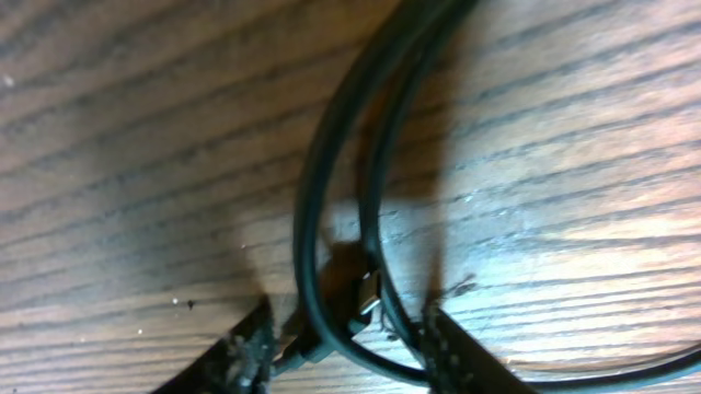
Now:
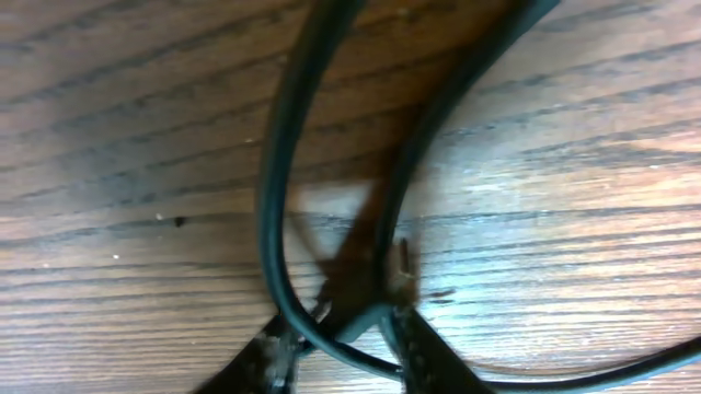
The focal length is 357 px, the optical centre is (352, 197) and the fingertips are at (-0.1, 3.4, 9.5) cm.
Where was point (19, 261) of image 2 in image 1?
[61, 337]
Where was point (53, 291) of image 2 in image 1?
[87, 360]
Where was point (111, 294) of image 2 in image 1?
[135, 361]
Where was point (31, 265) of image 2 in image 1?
[70, 340]
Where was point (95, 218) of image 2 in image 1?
[125, 303]
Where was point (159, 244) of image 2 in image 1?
[175, 321]
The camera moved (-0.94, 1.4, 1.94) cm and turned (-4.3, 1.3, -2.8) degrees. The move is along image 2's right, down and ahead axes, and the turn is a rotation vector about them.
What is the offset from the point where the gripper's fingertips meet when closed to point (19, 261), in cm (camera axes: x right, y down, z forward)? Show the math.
Match in image 1: (61, 337)
Lens distortion: small
Without the rotation = (61, 337) rotated by (4.3, -1.3, 2.8) degrees = (49, 295)
Disparity in y = 295 - 261 = 34 px
Pixels from centre = 295 - 197 = 98 px
Depth = (focal length * move down - pixels from centre * move ahead) / disparity = (357 * 1.4 - 98 * 1.94) / 34 = (499.8 - 190.12) / 34 = 309.68 / 34 = 9.1 cm
Right of the camera = (x - centre x) * depth / focal length = (19 - 352) * 9.1 / 357 = -8.5 cm
Down from the camera = (y - centre y) * depth / focal length = (261 - 197) * 9.1 / 357 = 1.6 cm
From the fingertips = (right, down, depth) - fingertips = (-8.5, 1.6, 9.1) - (-0.1, 3.4, 9.5) = (-8.4, -1.8, -0.4) cm
Between the fingers? no
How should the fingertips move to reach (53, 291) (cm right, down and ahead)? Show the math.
Match in image 1: (87, 360)
Lens distortion: small
Without the rotation = (87, 360) rotated by (4.3, -1.3, 2.8) degrees = (75, 318)
Disparity in y = 318 - 291 = 27 px
Pixels from centre = 318 - 197 = 121 px
Depth = (focal length * move down - pixels from centre * move ahead) / disparity = (357 * 1.4 - 121 * 1.94) / 27 = (499.8 - 234.74) / 27 = 265.06 / 27 = 9.8 cm
Right of the camera = (x - centre x) * depth / focal length = (53 - 352) * 9.8 / 357 = -8.2 cm
Down from the camera = (y - centre y) * depth / focal length = (291 - 197) * 9.8 / 357 = 2.6 cm
From the fingertips = (right, down, depth) - fingertips = (-8.2, 2.6, 9.8) - (-0.1, 3.4, 9.5) = (-8.1, -0.8, 0.3) cm
Between the fingers? no
